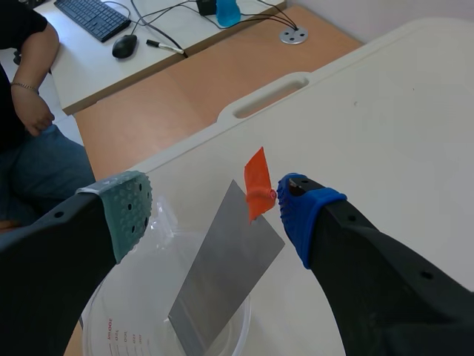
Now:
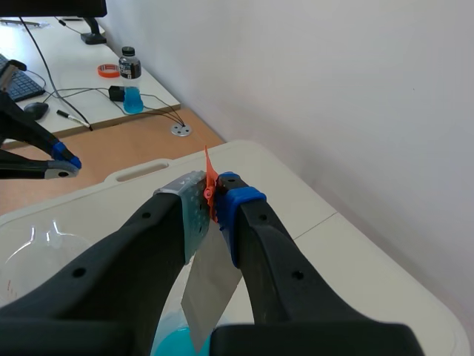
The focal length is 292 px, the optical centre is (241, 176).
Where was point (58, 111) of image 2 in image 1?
[147, 41]
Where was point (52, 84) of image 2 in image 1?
[136, 10]
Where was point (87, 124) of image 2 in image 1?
[181, 51]
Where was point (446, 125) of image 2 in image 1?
out of view
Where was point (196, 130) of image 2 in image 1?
[314, 31]
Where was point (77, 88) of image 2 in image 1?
[163, 9]
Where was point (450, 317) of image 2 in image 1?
out of view
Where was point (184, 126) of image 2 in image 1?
[296, 29]
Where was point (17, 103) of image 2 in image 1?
[107, 42]
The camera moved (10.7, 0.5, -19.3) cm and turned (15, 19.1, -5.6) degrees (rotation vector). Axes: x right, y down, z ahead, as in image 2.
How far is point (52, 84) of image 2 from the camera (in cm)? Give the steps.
Same point in image 1: (136, 10)
Lens distortion: small
Without the rotation = (136, 10) rotated by (-15, -19.1, 5.6) degrees = (44, 66)
Disparity in y = 66 - 84 = -18 px
Pixels from centre = 66 - 176 = -110 px
Depth = (focal length · move down - pixels from centre · move ahead) / disparity = (292 · 0.5 - (-110) · (-19.3)) / (-18) = (146 - 2123) / (-18) = -1977 / (-18) = 109.8 cm
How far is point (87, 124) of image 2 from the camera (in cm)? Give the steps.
Same point in image 1: (181, 51)
Lens distortion: small
Without the rotation = (181, 51) rotated by (-15, -19.1, 5.6) degrees = (87, 115)
Disparity in y = 115 - 124 = -9 px, too small to triangulate
Estimated depth ≈ 94.3 cm
